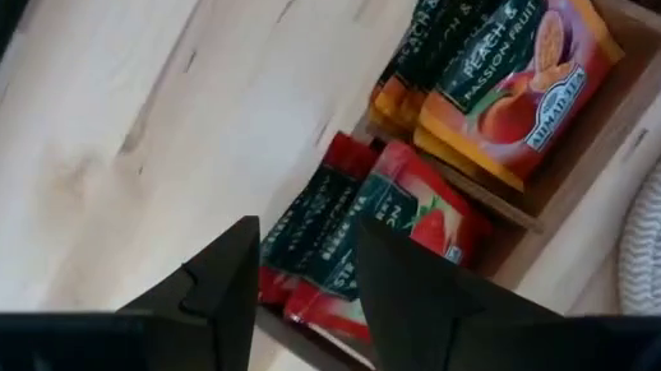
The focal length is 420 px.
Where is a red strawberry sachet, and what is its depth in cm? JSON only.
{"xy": [311, 217], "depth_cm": 14.2}
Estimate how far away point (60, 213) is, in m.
0.238
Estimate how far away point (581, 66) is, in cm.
14.5
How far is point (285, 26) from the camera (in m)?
0.208
